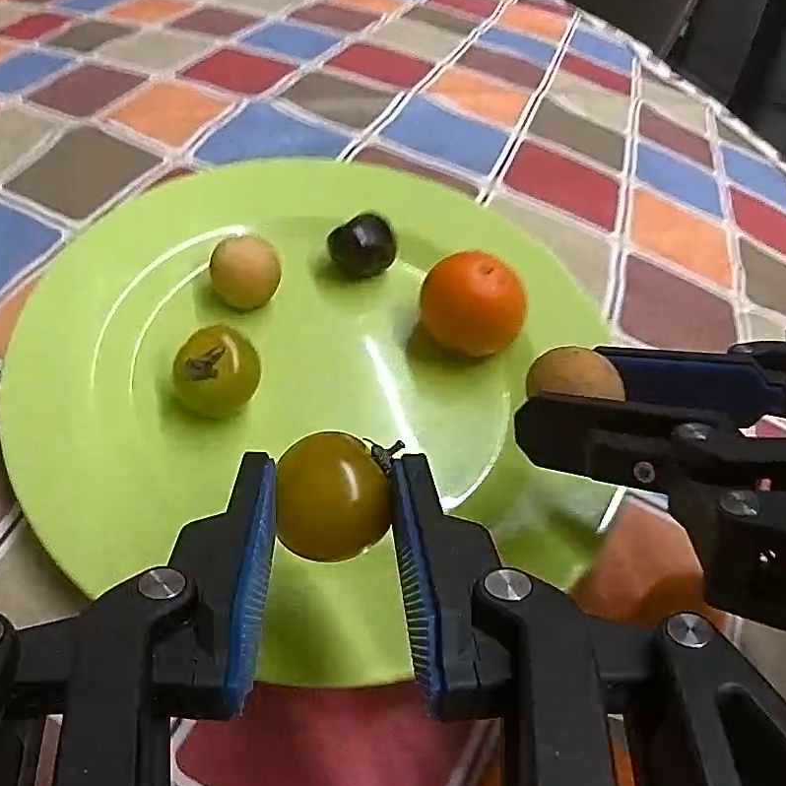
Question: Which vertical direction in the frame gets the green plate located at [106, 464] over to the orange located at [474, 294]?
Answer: up

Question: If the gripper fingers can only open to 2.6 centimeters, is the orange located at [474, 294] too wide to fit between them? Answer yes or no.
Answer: yes

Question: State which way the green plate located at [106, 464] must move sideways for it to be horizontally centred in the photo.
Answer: right

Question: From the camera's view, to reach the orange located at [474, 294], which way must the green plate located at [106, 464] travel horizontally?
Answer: right

